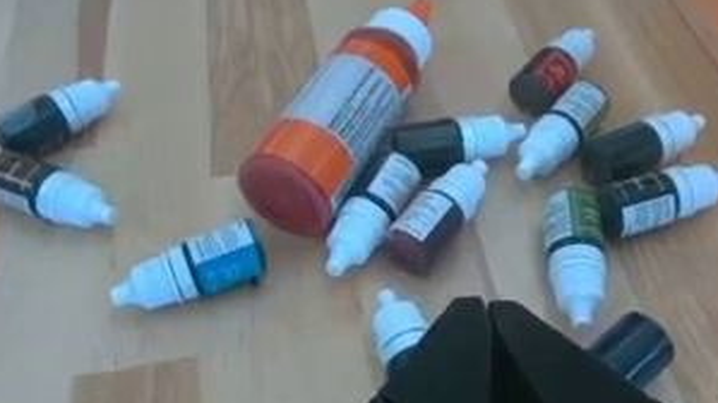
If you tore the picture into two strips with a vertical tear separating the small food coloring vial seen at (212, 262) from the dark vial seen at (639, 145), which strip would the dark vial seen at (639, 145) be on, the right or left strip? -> Right.
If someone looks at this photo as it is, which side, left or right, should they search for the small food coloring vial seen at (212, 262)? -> Left.
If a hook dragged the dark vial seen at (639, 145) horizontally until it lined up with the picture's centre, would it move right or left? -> Left.
